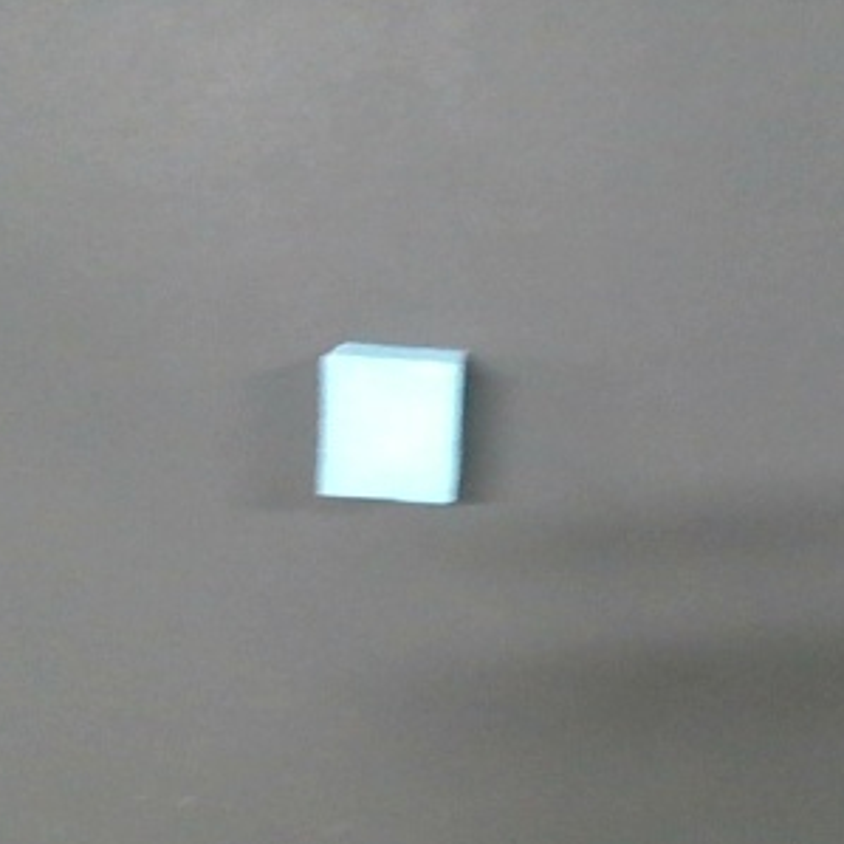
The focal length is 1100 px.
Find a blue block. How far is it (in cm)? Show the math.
Pixel: (393, 399)
Endpoints: (385, 498), (394, 349)
Size in the image = √((394 - 385)² + (498 - 349)²) = 149 px
Real size ≈ 6.5 cm
Distance = focal length × real size / size in the image = 1100 × 6.5 / 149 = 48.0 cm
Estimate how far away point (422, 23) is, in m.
0.486
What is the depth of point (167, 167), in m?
0.503
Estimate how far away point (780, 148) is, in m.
0.498
